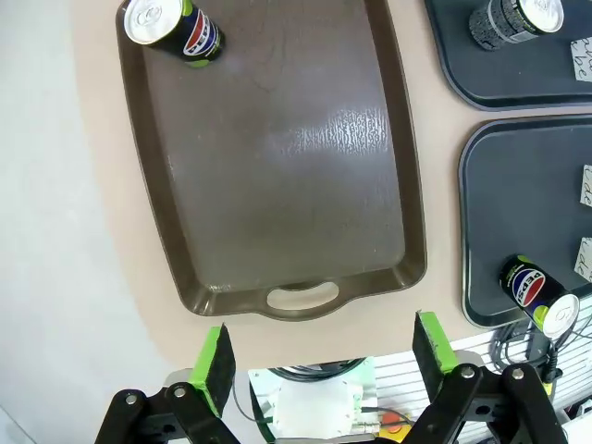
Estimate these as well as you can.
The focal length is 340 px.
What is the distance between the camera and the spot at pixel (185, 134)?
roughly 34 centimeters
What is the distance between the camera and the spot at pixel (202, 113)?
roughly 34 centimeters
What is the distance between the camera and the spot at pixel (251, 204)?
roughly 36 centimeters
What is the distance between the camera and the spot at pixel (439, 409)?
roughly 8 centimeters
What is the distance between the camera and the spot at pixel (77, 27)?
roughly 31 centimeters
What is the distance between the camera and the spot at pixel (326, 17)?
roughly 30 centimeters
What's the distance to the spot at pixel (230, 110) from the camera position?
roughly 33 centimeters
